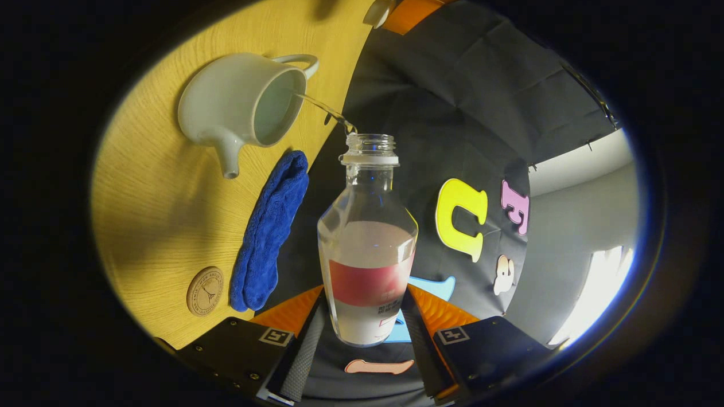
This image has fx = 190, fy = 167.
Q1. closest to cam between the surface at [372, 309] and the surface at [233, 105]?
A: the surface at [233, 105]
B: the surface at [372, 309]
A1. A: the surface at [233, 105]

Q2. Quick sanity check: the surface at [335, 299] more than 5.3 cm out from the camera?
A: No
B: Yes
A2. B: Yes

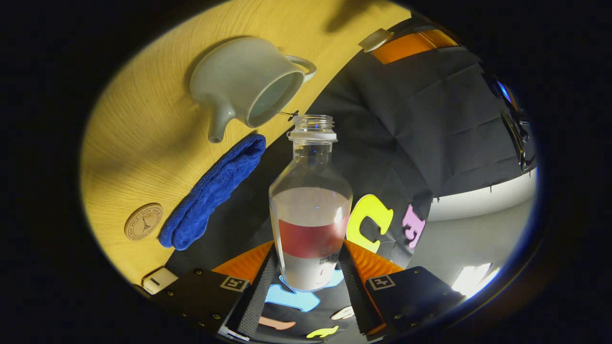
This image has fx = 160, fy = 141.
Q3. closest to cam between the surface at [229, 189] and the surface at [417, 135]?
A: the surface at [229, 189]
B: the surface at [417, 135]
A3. A: the surface at [229, 189]

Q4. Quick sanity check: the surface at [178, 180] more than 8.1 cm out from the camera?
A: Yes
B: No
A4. A: Yes

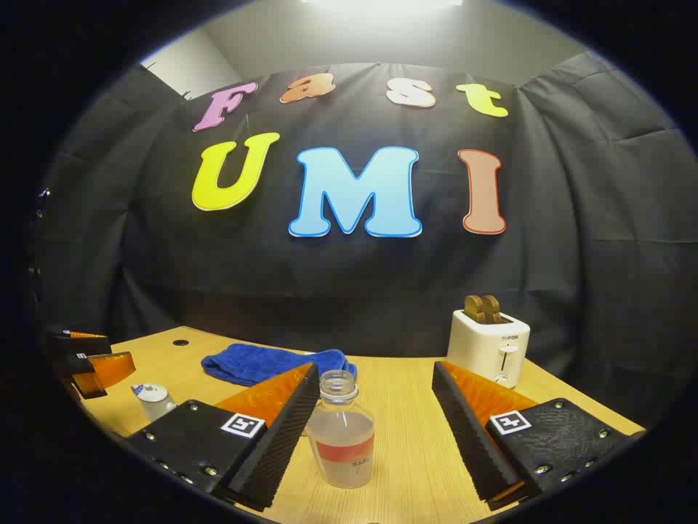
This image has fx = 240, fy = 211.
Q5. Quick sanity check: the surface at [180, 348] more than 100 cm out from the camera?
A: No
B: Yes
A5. A: No

